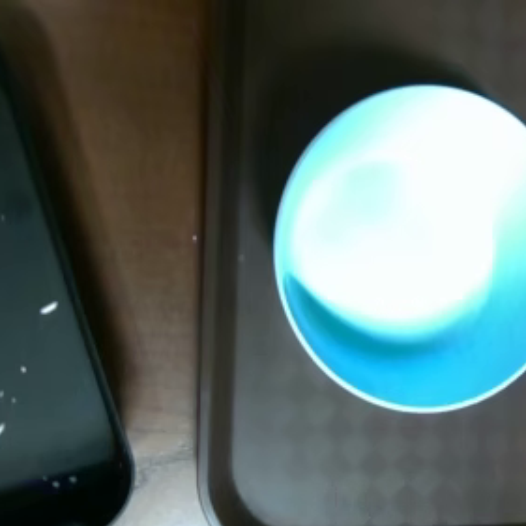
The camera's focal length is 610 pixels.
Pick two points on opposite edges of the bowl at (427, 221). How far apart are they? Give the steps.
Physical span ~ 12.0 cm
Opposite edges: (424, 87), (424, 410)
Apparent span = 410 - 87 = 323 px
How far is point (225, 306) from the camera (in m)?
0.256
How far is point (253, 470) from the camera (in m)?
0.266
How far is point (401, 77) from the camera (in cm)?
26.5
